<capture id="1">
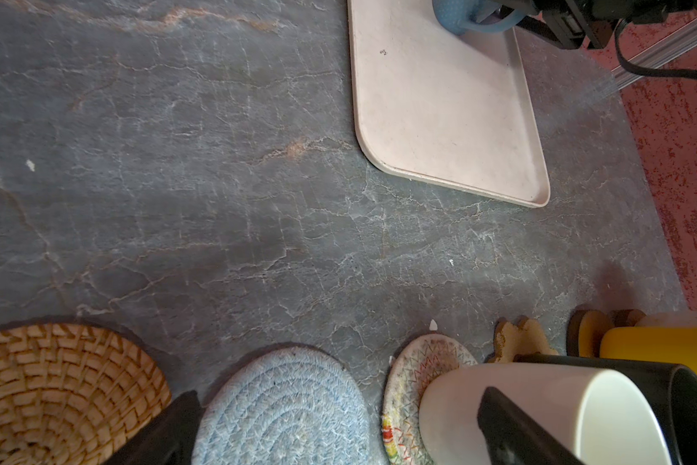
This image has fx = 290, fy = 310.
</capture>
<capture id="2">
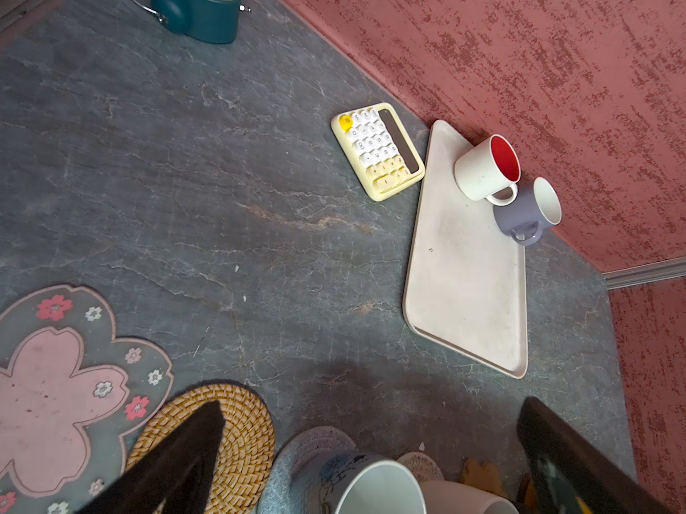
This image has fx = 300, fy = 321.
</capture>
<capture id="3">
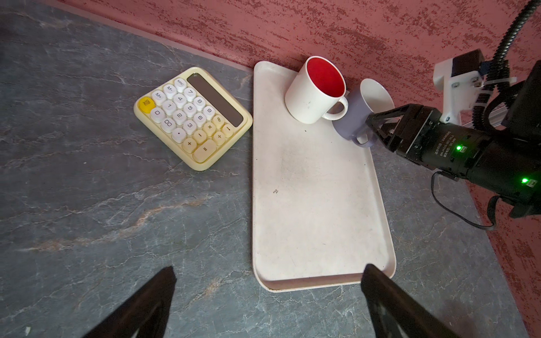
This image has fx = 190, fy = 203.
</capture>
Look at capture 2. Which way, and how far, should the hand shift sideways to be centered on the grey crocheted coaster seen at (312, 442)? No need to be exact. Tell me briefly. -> Close to 5 cm to the left.
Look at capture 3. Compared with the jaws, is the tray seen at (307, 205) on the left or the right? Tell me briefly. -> Right for the tray seen at (307, 205).
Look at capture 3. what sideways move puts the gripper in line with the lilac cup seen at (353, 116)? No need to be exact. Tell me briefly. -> Approximately 17 cm to the right.
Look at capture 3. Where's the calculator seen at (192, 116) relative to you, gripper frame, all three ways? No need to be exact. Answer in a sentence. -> Move the gripper 11 cm to the left, 2 cm up and 22 cm forward.
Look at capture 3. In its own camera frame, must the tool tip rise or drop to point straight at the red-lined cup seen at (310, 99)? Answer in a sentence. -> That's a move up.
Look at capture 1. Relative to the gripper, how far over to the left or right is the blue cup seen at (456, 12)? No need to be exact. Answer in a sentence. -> I'd say 14 cm to the right.
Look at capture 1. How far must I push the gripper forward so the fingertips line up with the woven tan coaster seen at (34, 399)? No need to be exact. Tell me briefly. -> 2 cm along the approach axis.
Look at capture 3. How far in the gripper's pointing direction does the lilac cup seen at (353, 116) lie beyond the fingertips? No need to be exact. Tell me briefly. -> Around 31 cm forward.
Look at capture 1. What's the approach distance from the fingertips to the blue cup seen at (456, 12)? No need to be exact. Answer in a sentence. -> That'd be 33 cm.
